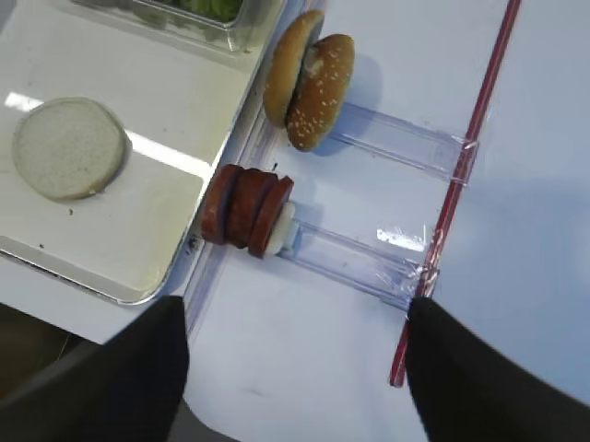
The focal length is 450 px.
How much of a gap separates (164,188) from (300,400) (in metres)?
0.206

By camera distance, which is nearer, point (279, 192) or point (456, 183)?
point (279, 192)

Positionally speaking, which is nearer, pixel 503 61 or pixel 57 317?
pixel 57 317

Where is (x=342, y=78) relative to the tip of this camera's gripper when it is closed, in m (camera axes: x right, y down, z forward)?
(0.031, -0.122, 0.192)

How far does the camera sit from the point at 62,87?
405 millimetres

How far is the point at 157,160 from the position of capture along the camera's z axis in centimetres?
39.0

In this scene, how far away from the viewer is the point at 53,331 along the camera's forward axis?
1.391 feet

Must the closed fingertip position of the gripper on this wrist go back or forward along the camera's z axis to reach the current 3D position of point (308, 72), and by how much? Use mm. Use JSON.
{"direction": "forward", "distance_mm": 205}

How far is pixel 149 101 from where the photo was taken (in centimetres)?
40.1

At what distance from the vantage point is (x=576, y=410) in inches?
2.75

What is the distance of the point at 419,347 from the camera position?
0.351 feet

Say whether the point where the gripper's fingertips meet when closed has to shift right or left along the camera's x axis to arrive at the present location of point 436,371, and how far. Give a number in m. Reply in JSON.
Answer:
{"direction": "right", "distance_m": 0.030}

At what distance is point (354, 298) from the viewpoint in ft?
1.203

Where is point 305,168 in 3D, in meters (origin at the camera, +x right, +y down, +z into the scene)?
(0.007, -0.033, 0.389)

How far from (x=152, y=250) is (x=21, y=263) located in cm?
10.8

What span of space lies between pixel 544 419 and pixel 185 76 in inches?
15.52

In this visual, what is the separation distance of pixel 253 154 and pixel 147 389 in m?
0.309

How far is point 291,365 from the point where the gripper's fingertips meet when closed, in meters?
0.256

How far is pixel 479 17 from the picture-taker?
0.414 metres

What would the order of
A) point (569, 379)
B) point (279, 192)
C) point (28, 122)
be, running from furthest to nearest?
point (28, 122) > point (569, 379) > point (279, 192)

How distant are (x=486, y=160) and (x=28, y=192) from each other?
15.42 inches

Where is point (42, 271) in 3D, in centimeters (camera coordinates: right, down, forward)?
(-20.6, 5.2, 36.8)

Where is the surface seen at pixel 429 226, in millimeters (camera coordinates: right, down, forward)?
(110, 16, 377)

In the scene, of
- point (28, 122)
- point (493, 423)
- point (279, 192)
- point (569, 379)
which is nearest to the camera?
point (493, 423)

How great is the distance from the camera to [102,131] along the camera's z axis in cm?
38.2

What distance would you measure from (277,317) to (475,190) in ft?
0.647
